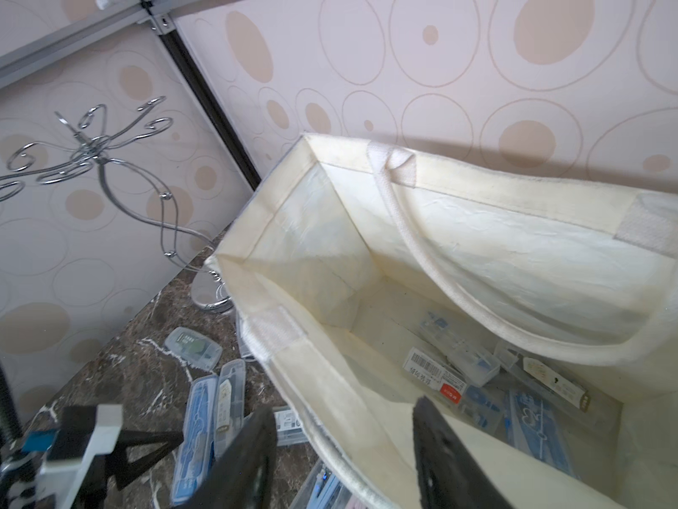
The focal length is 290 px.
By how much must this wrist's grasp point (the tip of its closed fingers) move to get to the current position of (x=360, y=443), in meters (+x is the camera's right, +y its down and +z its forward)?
(0.010, 0.046, 0.060)

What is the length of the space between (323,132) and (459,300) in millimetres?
390

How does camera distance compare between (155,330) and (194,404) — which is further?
(155,330)

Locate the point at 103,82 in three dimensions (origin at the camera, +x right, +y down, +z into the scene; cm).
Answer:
(-44.2, -30.0, 53.7)

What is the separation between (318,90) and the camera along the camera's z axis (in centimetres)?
45.8

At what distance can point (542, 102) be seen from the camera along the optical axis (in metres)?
0.285

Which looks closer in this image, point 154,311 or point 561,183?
point 561,183

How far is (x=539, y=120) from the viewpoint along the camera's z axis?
297mm

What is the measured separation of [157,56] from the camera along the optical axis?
1.919 ft

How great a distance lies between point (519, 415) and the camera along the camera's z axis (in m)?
0.327

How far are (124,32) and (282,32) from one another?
0.347 metres

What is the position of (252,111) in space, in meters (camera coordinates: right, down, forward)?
(-0.186, -0.289, 0.618)

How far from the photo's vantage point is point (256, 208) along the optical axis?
0.880ft

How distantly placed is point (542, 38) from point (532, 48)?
0.010 m

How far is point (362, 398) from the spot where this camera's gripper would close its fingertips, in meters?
0.086

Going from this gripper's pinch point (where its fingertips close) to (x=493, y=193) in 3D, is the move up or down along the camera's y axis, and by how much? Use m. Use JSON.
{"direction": "up", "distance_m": 0.090}

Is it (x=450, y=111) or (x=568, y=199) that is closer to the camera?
(x=568, y=199)

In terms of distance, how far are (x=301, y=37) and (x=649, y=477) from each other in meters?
0.590

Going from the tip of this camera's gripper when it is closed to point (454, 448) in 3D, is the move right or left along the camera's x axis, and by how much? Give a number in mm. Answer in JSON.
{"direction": "right", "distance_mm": 27}

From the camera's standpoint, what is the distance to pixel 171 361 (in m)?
0.549

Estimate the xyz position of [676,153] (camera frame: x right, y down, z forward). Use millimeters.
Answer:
(302, -84, 248)

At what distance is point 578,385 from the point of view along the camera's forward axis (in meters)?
0.328

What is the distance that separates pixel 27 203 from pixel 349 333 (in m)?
0.610

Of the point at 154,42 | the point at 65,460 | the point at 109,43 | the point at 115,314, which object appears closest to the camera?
the point at 65,460

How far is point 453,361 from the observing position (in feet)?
1.226

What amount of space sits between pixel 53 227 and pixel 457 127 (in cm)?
72.8

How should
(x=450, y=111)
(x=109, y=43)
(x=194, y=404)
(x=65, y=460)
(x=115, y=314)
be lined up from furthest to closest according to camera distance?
(x=115, y=314) > (x=109, y=43) > (x=194, y=404) > (x=450, y=111) > (x=65, y=460)
